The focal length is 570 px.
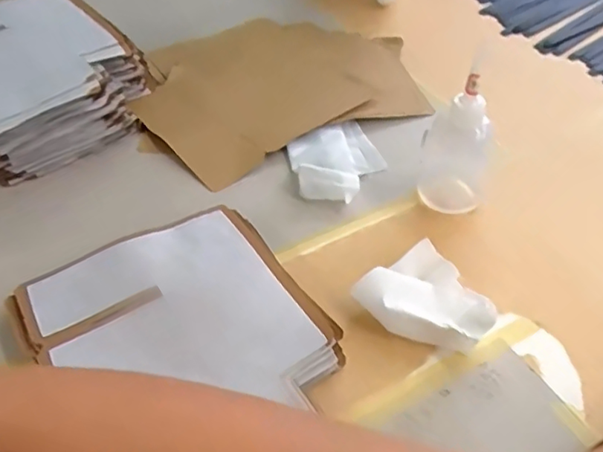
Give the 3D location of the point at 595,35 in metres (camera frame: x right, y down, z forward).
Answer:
(0.412, -0.267, 0.786)

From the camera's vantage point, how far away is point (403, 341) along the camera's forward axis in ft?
1.52

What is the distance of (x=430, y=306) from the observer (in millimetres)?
463

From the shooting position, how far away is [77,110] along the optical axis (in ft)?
1.90

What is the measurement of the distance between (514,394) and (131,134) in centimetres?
47.9

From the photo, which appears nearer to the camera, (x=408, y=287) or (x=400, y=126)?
(x=408, y=287)

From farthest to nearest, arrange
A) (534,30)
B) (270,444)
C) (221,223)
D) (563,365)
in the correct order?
(534,30)
(221,223)
(563,365)
(270,444)

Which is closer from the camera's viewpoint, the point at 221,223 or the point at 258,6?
the point at 221,223

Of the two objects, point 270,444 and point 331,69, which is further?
point 331,69

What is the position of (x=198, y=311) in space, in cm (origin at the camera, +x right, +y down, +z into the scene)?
(-8.2, 6.8, 46.5)

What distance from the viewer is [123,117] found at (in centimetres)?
63.7

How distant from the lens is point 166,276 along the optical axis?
49.4 cm

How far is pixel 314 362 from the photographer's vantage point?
426 mm

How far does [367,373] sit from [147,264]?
0.21 m

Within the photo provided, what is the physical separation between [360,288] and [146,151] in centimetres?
31.2

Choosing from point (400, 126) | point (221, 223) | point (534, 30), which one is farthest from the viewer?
point (534, 30)

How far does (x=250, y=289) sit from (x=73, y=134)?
0.27m

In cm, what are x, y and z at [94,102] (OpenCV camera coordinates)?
(-21.0, -12.5, 59.1)

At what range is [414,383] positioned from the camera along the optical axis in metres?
0.44

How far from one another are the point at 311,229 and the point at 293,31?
36.1 cm

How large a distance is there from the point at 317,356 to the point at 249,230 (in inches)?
5.83

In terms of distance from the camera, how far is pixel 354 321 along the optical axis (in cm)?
47.6

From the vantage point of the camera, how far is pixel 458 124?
0.51 meters
